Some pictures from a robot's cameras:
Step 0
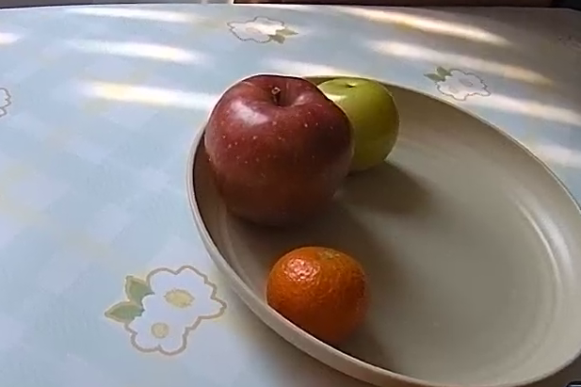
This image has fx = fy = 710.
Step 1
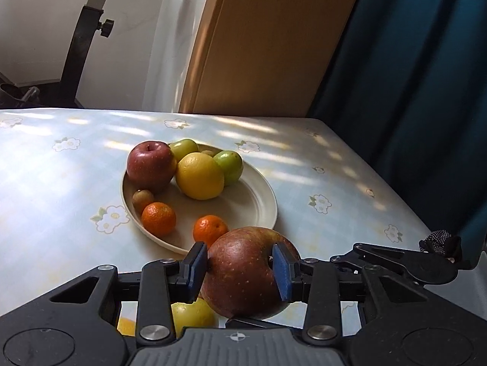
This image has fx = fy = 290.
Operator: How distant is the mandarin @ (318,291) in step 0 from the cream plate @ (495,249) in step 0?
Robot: 12.6 centimeters.
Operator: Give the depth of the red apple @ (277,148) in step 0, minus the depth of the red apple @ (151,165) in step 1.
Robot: -4.1 centimeters.
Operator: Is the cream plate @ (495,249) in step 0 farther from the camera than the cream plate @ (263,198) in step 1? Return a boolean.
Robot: False
